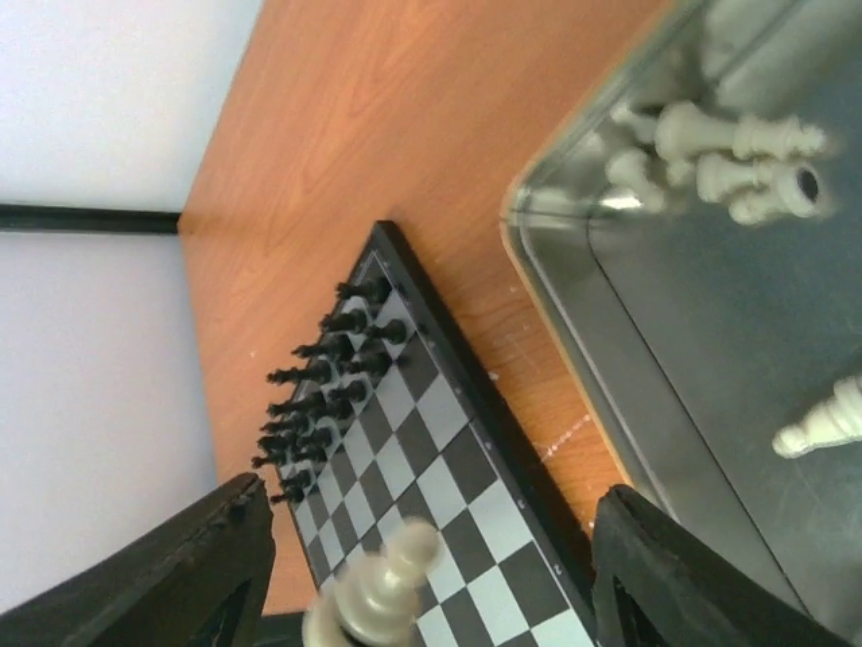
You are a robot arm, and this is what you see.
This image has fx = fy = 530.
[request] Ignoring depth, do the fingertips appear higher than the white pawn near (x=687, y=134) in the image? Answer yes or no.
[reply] no
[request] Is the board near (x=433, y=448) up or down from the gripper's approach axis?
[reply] down
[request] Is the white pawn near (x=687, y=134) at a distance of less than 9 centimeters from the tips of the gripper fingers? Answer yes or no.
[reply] no
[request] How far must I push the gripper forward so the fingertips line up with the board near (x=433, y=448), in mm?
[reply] approx. 161 millimeters
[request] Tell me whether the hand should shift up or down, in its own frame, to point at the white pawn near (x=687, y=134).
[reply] up
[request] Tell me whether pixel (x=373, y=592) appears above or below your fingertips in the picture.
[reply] below
